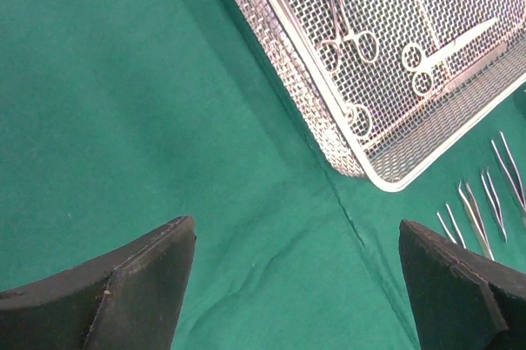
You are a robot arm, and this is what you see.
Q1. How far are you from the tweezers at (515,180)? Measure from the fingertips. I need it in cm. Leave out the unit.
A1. 39.5

